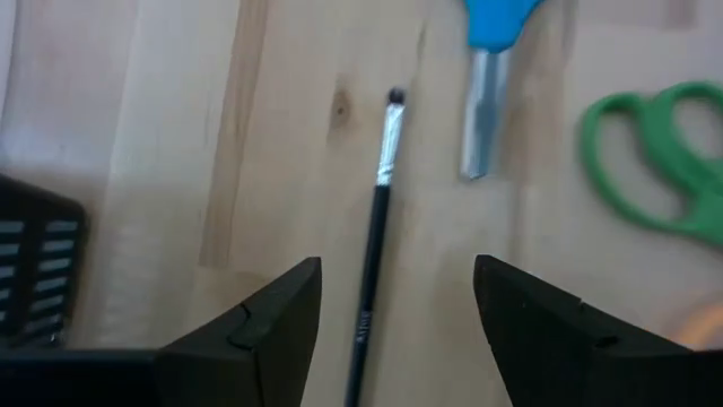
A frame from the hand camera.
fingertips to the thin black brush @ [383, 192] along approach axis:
0.03 meters
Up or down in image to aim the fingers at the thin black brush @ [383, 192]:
up
